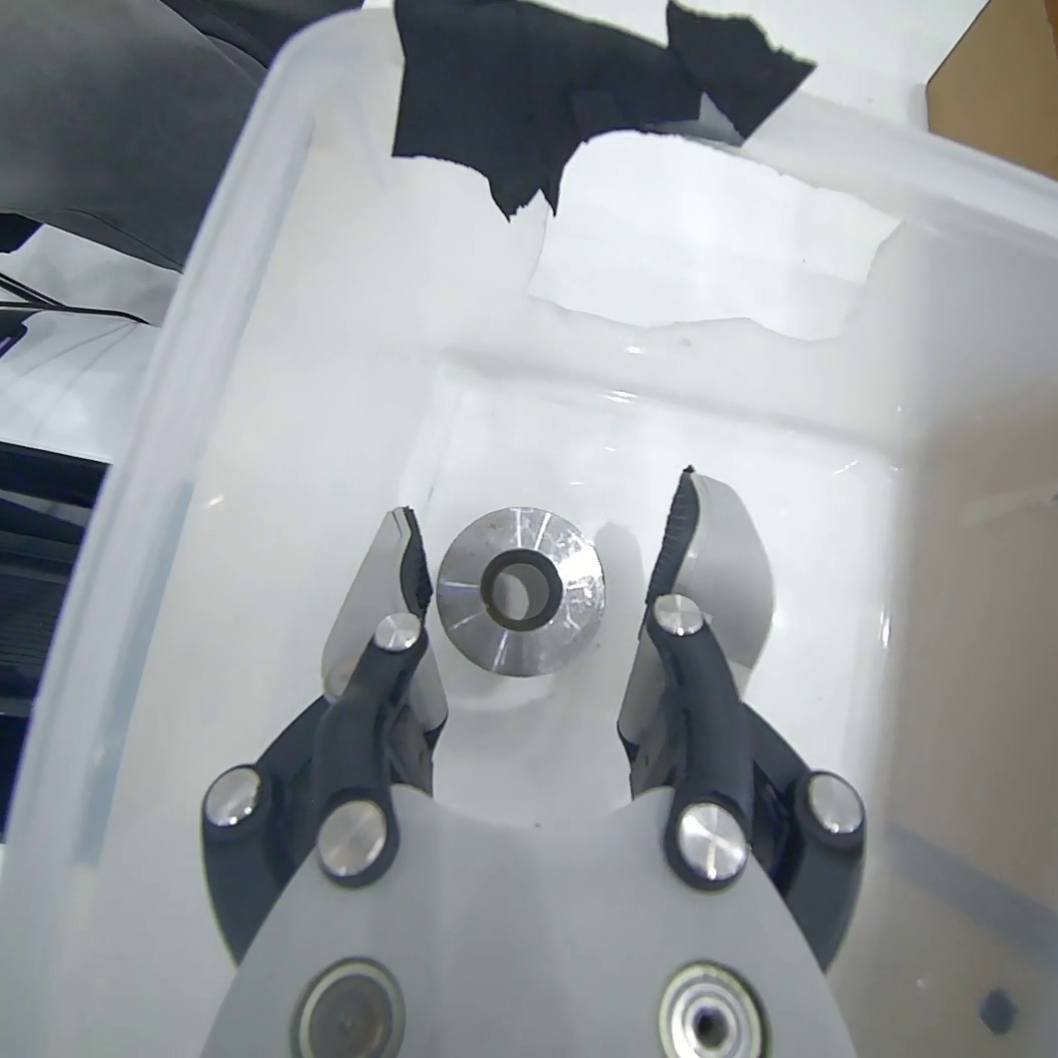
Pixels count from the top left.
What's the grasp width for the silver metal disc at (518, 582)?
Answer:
roughly 38 mm
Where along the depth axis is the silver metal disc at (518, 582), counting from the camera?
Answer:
roughly 109 mm
